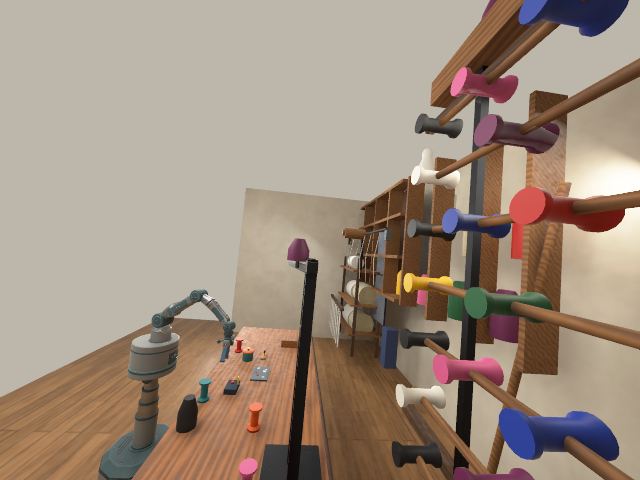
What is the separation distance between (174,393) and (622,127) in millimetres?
4807

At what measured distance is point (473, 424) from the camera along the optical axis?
7.853ft

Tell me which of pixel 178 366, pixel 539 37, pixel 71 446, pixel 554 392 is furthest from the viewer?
pixel 178 366

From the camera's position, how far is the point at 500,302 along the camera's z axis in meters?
0.734

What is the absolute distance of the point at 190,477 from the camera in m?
1.103

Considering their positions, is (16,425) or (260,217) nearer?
(16,425)

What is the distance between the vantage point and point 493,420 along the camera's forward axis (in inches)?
85.45

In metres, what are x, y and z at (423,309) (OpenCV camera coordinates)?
(1.566, 1.051, 3.523)

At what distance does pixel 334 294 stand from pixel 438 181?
4446mm

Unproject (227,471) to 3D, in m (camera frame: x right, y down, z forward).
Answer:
(-0.456, 1.142, 1.149)

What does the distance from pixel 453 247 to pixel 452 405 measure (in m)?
1.861

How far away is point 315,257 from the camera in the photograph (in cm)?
539.6

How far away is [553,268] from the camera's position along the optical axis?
4.550 feet

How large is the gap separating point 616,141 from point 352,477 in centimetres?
320.3

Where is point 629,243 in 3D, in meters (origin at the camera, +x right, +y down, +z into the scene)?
(1.843, 0.021, 1.387)

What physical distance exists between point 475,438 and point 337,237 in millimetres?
3908

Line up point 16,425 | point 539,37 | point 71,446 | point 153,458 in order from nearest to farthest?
point 539,37
point 153,458
point 71,446
point 16,425

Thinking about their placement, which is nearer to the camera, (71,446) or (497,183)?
(497,183)

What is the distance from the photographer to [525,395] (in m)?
1.903

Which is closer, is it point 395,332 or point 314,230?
point 395,332

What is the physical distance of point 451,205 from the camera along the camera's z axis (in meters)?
2.445

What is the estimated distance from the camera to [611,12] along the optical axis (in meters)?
0.632

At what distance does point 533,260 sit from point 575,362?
2.921 ft
